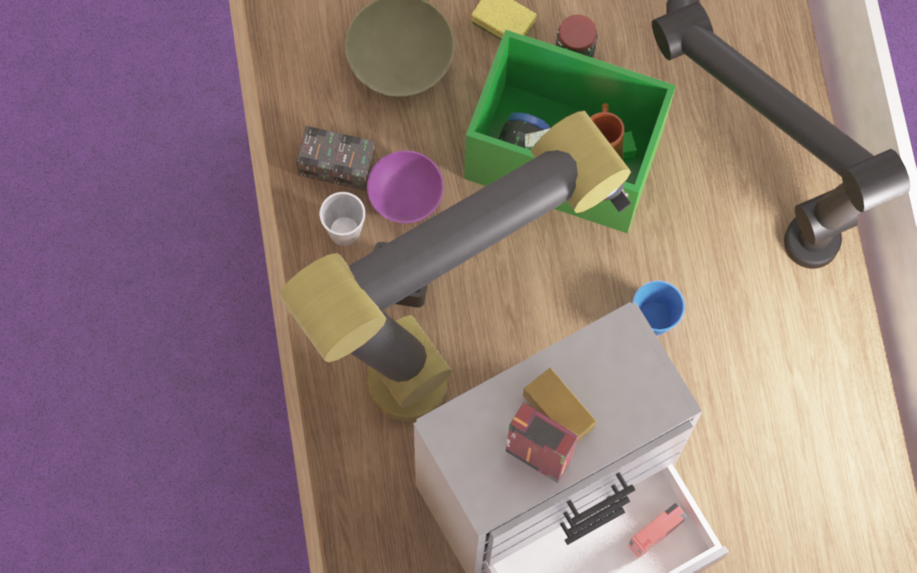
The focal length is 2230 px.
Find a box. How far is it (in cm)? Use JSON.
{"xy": [541, 442], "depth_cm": 310.6}
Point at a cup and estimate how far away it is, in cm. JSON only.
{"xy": [342, 218], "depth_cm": 386.8}
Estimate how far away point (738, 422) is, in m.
3.778
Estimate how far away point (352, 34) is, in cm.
392.1
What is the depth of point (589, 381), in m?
3.318
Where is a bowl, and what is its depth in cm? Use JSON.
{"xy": [400, 46], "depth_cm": 395.9}
